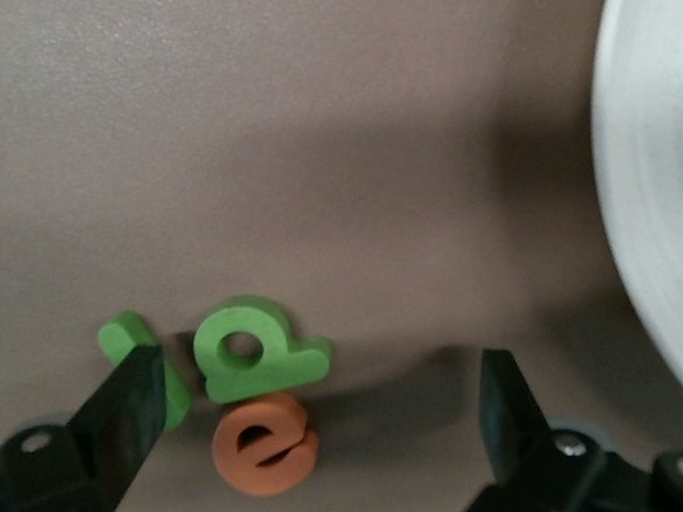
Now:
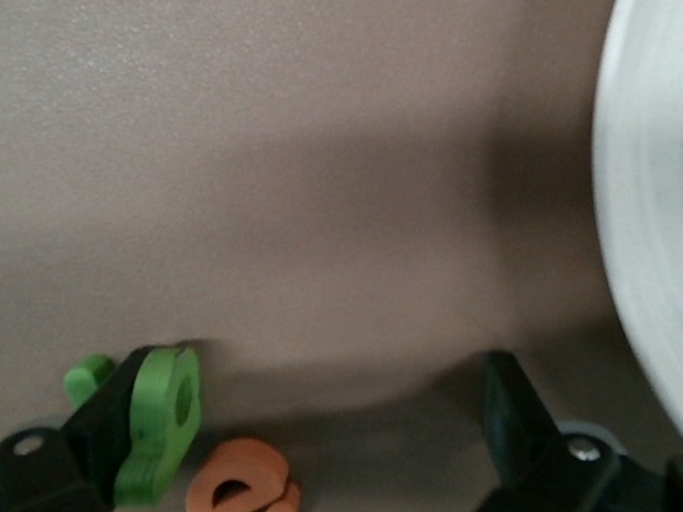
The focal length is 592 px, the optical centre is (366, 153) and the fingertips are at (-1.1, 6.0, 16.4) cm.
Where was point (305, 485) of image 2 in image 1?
[322, 433]
